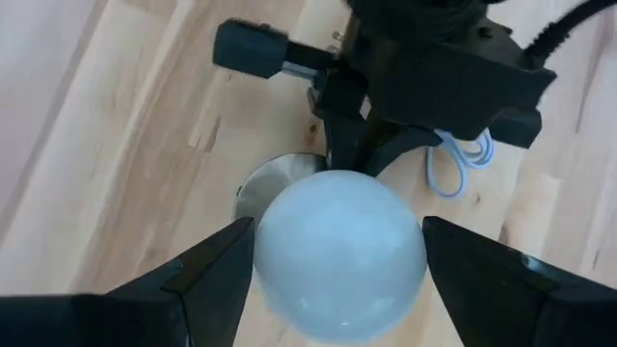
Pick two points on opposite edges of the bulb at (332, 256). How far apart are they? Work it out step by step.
Actual size ~ 5.3 cm
Endpoints: (254, 256), (425, 256)
Size in the image = 425 - 254 = 171 px
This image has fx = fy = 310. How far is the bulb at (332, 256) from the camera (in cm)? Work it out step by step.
Distance = focal length * actual size / size in the image = 310 * 5.3 / 171 = 9.6 cm
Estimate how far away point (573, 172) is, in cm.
27.3
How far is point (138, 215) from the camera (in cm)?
21.4
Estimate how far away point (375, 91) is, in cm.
12.4
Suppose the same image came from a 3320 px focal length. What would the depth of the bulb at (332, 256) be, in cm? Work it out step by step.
Distance = focal length * actual size / size in the image = 3320 * 5.3 / 171 = 102.9 cm
